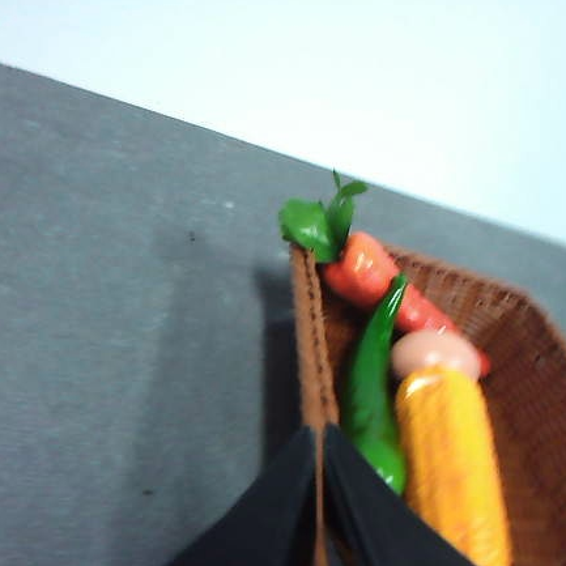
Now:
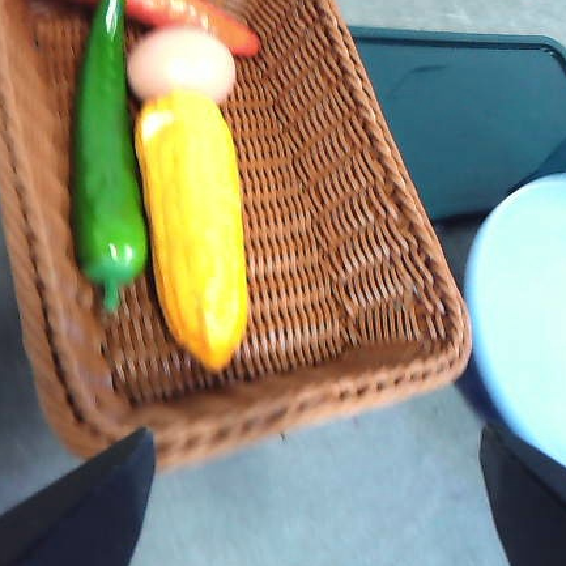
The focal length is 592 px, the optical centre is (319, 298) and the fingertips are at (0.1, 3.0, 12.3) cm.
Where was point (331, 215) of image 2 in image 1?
out of view
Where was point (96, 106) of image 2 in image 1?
[367, 367]
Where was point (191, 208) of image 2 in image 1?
[454, 450]
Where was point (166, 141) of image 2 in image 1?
[431, 395]
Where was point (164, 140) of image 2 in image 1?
[428, 394]
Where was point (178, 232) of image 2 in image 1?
[441, 466]
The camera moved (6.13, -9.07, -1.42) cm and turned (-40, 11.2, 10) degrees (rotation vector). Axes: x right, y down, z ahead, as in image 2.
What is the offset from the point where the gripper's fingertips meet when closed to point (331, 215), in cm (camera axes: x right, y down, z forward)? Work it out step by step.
Match in image 1: out of view, so can't triangulate
Estimated depth ≈ 34.8 cm
Right of the camera = (x − centre x) × depth / focal length = (331 − 319) × 34.8 / 592 = 0.7 cm
Down from the camera = (y − centre y) × depth / focal length = (215 − 298) × 34.8 / 592 = -4.9 cm
From the fingertips = (right, down, depth) − fingertips = (0.7, -4.9, 34.8) − (0.1, 3.0, 12.3) = (0.6, -7.9, 22.5) cm
Between the fingers? no
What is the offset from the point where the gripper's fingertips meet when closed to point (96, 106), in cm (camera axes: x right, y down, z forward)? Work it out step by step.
Match in image 1: (367, 367)
Lens distortion: small
Corrected for the turn = (367, 367) rotated by (40, -11.2, -10) degrees = (215, -92)
Shift in y = -92 − 106 = -198 px
Pixels from centre = -92 − 298 = -390 px
Depth = (focal length × move down − pixels from centre × move ahead) / shift = (592 × (-9.07) − (-390) × (-1.42)) / (-198) = (-5369.44 − 553.8) / (-198) = -5923.24 / (-198) = 29.9 cm
Right of the camera = (x − centre x) × depth / focal length = (96 − 319) × 29.9 / 592 = -11.3 cm
Down from the camera = (y − centre y) × depth / focal length = (106 − 298) × 29.9 / 592 = -9.7 cm
From the fingertips = (right, down, depth) − fingertips = (-11.3, -9.7, 29.9) − (0.1, 3.0, 12.3) = (-11.4, -12.7, 17.6) cm
Between the fingers? no
